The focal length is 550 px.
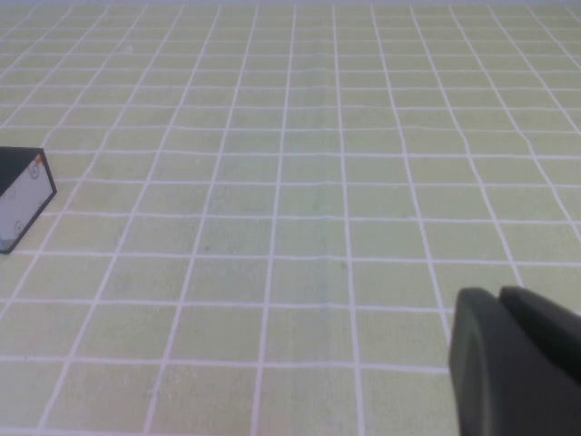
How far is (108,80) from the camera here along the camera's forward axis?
527 millimetres

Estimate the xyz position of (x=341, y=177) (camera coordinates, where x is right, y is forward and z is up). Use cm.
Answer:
(3.8, 39.4, 3.7)

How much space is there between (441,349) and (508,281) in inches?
2.64

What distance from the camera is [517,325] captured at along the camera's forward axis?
0.10 meters

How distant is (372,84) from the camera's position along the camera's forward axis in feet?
1.67

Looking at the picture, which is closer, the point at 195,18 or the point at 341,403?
the point at 341,403

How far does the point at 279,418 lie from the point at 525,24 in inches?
21.48

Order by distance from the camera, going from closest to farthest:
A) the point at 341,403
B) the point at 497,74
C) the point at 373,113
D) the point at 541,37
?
the point at 341,403
the point at 373,113
the point at 497,74
the point at 541,37

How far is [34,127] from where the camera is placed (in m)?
0.46

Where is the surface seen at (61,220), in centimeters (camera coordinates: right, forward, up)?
(-15.0, 36.5, 0.6)

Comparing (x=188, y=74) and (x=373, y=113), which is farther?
(x=188, y=74)

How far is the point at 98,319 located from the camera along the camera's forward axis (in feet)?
0.98

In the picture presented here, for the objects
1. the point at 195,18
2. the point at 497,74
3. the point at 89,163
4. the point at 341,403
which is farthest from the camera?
the point at 195,18

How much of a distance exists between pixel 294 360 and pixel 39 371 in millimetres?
126

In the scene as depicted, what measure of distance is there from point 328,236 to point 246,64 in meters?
0.27

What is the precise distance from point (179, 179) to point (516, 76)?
331 mm

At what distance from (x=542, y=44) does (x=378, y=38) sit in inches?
6.57

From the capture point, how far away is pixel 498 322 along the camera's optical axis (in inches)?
3.81

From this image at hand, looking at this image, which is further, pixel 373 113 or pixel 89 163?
pixel 373 113

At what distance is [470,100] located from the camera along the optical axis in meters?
0.48

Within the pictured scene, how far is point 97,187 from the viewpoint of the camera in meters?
0.39

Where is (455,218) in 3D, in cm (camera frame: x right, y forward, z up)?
(10.8, 35.7, 0.7)

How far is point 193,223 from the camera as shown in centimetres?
35.8
